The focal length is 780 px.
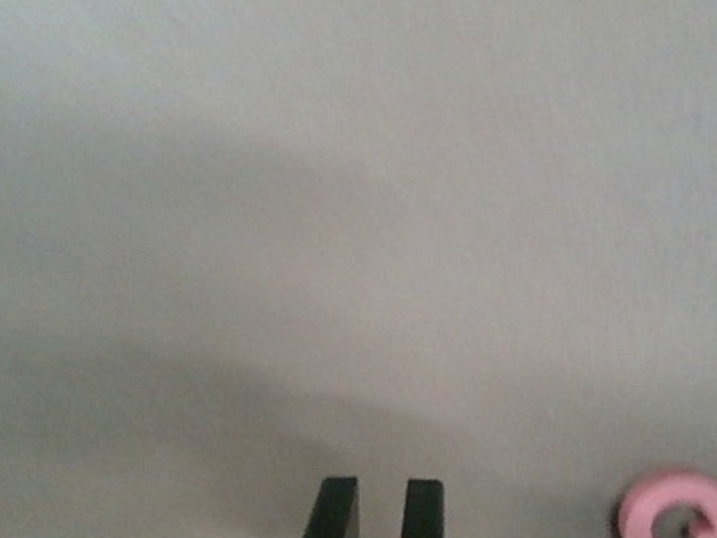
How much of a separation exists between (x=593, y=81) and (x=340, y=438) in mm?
122

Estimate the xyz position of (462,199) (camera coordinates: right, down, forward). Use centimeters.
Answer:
(2.9, -1.9, 21.3)

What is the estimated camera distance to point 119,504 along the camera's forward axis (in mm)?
235

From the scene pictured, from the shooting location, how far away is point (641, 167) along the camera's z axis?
8.10 inches

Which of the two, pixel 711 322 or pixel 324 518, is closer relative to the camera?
pixel 324 518

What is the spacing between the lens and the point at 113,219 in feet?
0.741

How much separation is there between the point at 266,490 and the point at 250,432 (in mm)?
18

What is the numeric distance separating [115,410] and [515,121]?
140 millimetres

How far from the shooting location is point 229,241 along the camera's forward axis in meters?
0.222

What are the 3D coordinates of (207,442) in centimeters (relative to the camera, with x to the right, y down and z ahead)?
(-4.3, 5.0, 23.0)

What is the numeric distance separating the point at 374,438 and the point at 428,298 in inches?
1.71

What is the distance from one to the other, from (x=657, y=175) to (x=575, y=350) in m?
0.053

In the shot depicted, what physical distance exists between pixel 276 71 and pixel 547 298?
0.320 ft

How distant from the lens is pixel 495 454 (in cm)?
22.0

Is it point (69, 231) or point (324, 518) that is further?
point (69, 231)

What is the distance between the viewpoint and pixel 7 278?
0.232 meters

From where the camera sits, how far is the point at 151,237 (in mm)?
225

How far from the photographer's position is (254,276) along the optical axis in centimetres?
22.3

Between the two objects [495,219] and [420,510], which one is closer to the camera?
[420,510]

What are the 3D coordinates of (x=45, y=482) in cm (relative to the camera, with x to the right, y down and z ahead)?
(-9.1, 6.3, 23.7)

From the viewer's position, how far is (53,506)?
0.780 feet
